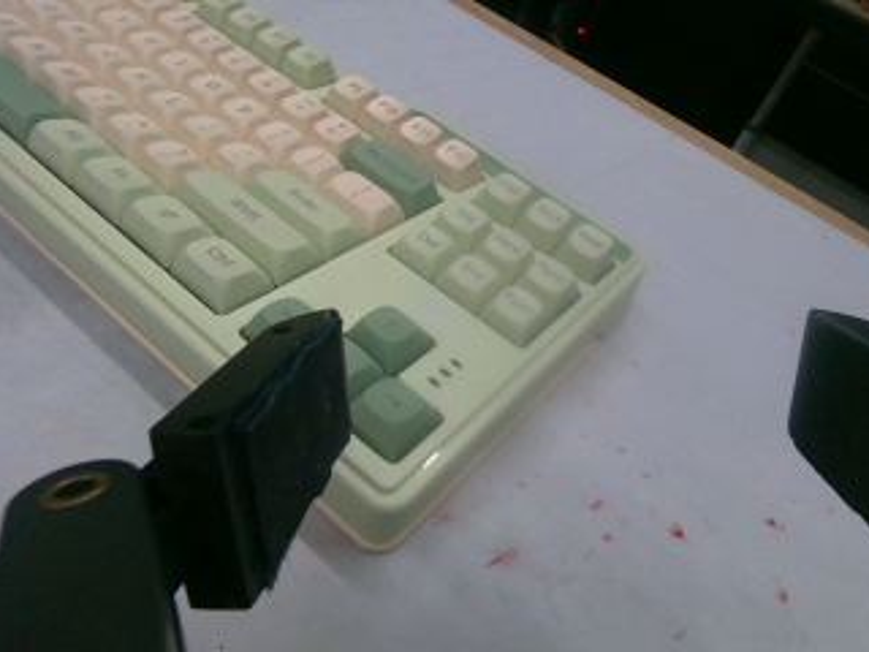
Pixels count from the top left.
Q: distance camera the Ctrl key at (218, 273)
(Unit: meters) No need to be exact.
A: The Ctrl key at (218, 273) sits about 0.16 meters away.
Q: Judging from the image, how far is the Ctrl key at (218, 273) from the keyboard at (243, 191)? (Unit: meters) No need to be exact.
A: I get 0.04 meters.
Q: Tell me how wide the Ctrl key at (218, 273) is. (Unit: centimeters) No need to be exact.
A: It measures about 2 centimeters.
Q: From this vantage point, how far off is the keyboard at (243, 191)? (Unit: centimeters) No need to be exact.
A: It's 19 centimeters away.
